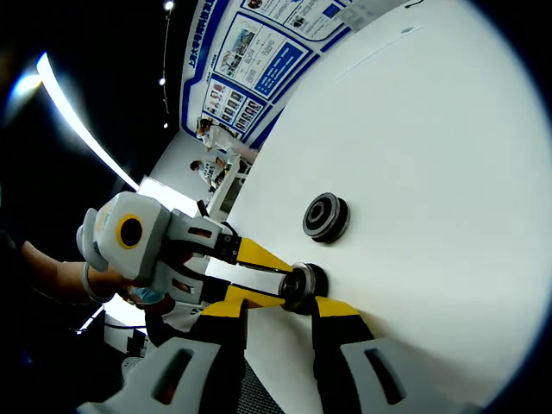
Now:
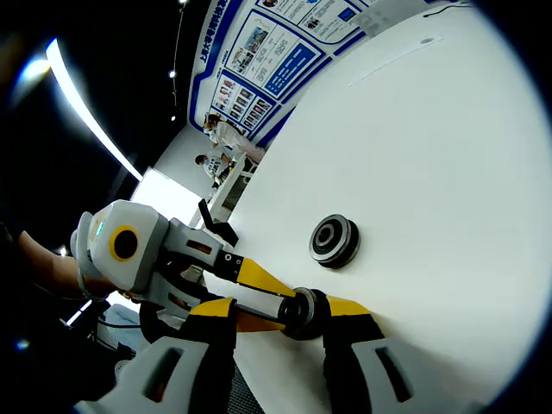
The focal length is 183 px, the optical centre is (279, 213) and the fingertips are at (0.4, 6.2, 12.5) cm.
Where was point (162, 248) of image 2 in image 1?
[165, 238]
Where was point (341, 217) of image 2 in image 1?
[331, 195]
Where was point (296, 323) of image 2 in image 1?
[294, 297]
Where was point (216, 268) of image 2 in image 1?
[216, 250]
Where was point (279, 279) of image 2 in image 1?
[277, 256]
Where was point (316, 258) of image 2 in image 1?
[309, 233]
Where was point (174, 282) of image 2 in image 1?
[177, 268]
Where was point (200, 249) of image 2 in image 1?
[201, 234]
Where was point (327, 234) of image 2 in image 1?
[318, 210]
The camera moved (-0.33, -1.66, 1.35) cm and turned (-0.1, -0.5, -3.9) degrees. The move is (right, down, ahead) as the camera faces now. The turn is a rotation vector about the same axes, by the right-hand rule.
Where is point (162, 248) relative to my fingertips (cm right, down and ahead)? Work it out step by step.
In image 1: (165, 238)
Lens distortion: too large to triangulate
Estimated depth ≈ 14.2 cm
Right of the camera ≈ -10.8 cm
Down from the camera ≈ 3.2 cm
Offset = (right, down, depth) − fingertips = (-10.8, 3.2, 14.2) − (0.4, 6.2, 12.5) = (-11.2, -3.0, 1.7) cm
Between the fingers? no
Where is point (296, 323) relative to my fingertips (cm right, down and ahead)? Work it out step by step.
In image 1: (294, 297)
Lens distortion: too large to triangulate
Estimated depth ≈ 11.4 cm
Right of the camera ≈ 1.2 cm
Down from the camera ≈ 7.8 cm
Offset = (right, down, depth) − fingertips = (1.2, 7.8, 11.4) − (0.4, 6.2, 12.5) = (0.8, 1.6, -1.1) cm
Between the fingers? maybe
